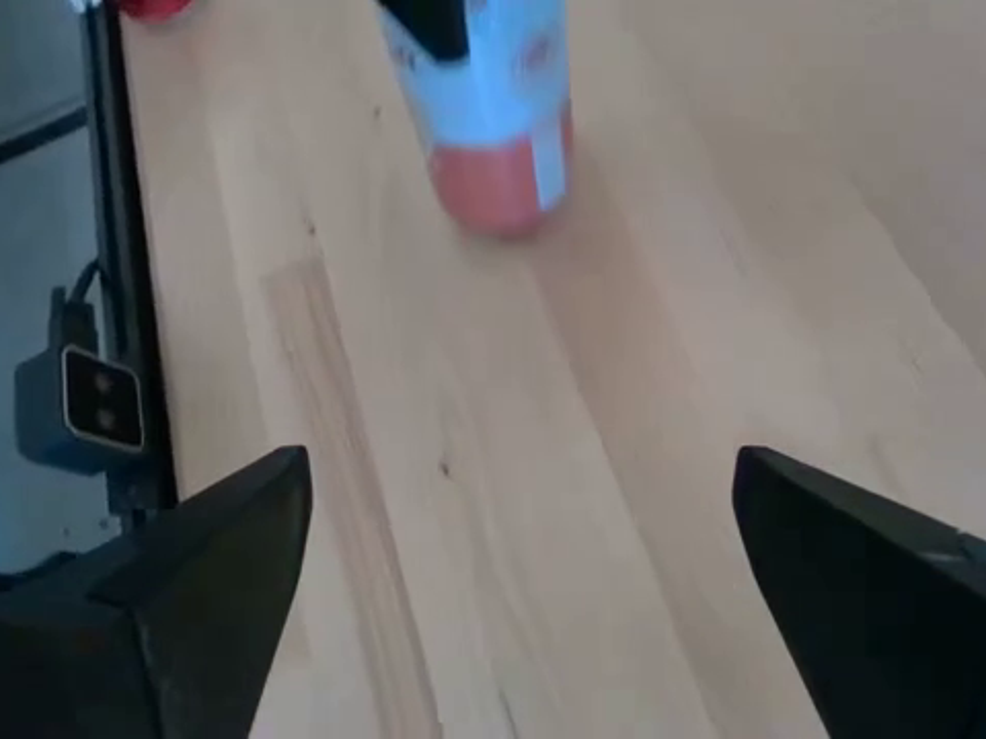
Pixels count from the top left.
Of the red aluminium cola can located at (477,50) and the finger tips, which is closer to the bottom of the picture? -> The finger tips.
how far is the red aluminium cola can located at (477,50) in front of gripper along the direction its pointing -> 15.6 centimetres forward.
